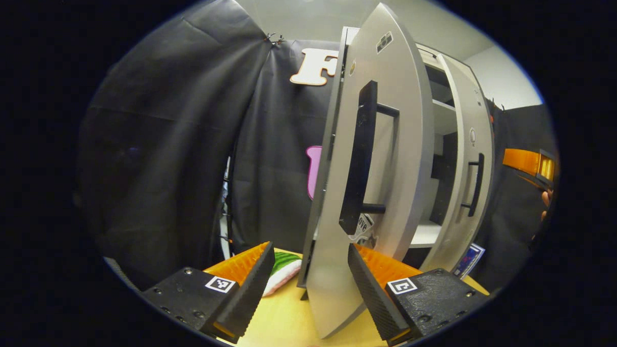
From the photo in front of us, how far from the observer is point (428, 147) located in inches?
3.54

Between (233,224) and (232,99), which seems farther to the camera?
(233,224)

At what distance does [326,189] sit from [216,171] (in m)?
0.462

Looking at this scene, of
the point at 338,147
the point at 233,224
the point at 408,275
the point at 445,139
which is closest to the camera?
the point at 408,275

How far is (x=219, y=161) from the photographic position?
22.61 inches

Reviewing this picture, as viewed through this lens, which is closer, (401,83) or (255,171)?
(401,83)

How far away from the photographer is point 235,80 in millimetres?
531

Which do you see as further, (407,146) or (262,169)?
(262,169)

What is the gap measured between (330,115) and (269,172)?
461mm

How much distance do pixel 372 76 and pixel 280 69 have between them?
2.455ft

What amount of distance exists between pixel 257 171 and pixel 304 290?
1.937ft

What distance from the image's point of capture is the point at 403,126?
0.115m

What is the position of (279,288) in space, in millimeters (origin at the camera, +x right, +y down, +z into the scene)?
(-109, 468, 441)

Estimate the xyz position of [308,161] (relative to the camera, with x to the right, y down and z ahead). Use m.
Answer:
(-0.001, -0.058, 0.693)

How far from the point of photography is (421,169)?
3.62 inches

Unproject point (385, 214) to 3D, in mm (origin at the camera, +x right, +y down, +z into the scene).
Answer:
(65, 40, 124)

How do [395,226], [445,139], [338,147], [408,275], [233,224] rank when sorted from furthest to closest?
[233,224]
[445,139]
[338,147]
[395,226]
[408,275]

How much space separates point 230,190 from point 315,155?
41.8 centimetres

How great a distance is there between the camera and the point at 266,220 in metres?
0.731

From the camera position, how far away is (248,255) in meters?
0.102

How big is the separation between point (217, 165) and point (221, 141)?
105 mm

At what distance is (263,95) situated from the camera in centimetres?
69.3

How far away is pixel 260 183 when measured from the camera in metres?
0.724
